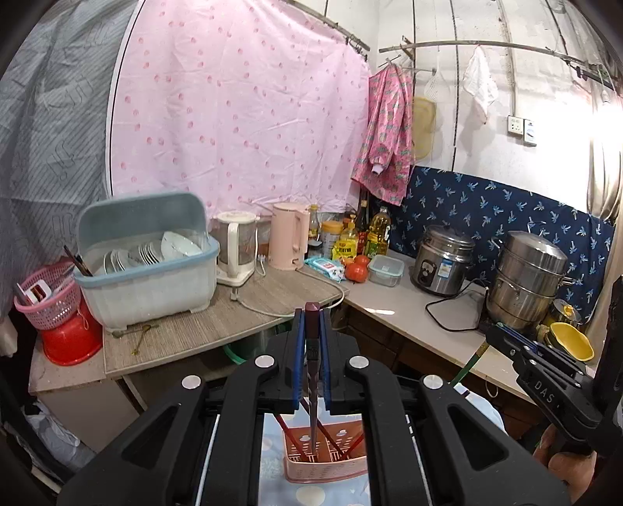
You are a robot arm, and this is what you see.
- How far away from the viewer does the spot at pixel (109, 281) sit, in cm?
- 38.4 cm
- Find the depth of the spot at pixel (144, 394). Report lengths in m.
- 0.484 m
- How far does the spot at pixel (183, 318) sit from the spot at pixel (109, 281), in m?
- 0.241 m
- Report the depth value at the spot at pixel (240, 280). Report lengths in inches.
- 30.6 in
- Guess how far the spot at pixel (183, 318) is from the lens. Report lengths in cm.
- 57.6 cm
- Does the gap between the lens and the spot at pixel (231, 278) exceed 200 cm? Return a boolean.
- false
